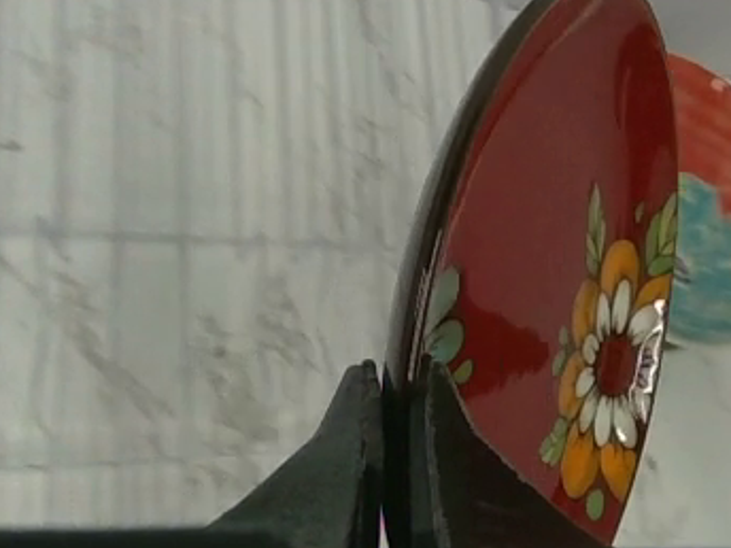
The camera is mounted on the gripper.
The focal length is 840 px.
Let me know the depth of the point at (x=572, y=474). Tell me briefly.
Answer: 222 mm from the camera.
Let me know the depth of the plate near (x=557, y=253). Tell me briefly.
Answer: 199 mm from the camera.
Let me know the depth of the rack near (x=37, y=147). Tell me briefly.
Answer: 427 mm from the camera.
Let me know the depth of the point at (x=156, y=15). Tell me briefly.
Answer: 473 mm from the camera.
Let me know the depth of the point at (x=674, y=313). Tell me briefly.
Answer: 533 mm from the camera.
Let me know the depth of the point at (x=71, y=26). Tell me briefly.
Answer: 451 mm from the camera.
